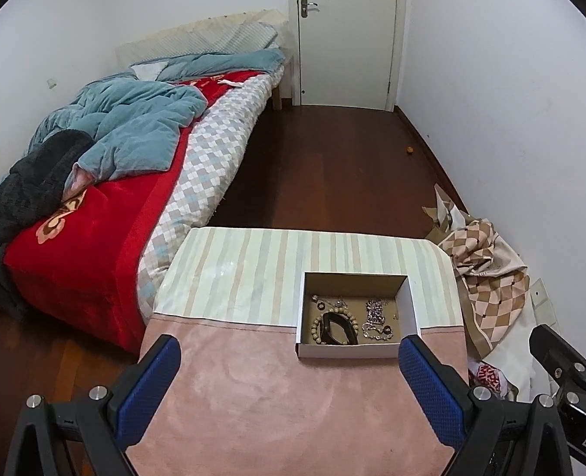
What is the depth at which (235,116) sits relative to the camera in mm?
966

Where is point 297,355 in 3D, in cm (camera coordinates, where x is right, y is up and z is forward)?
(0.8, -17.8, 37.8)

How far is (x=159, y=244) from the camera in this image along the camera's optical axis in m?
0.513

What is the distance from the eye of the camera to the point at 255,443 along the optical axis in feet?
0.969

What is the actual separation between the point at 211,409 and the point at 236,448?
7.3 centimetres

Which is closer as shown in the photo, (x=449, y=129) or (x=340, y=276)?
(x=340, y=276)

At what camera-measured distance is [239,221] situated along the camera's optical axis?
122.8 centimetres

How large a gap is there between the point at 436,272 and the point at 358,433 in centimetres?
33.8

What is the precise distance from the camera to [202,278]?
0.490 m

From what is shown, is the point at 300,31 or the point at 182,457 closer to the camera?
the point at 182,457

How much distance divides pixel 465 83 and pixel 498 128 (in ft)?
1.206

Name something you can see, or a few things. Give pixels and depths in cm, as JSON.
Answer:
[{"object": "small table", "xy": [286, 421], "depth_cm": 32.0}, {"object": "unmade bed", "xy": [122, 172], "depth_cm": 65.5}, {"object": "shallow cardboard box", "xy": [351, 350], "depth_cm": 34.8}]

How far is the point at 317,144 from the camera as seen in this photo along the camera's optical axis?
1698 millimetres

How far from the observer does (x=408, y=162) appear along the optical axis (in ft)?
5.150

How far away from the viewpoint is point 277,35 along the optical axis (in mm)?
1609

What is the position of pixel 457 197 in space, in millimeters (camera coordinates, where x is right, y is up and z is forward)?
(899, 239, 1249)

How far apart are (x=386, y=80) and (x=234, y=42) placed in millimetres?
1306

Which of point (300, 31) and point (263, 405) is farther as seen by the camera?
point (300, 31)
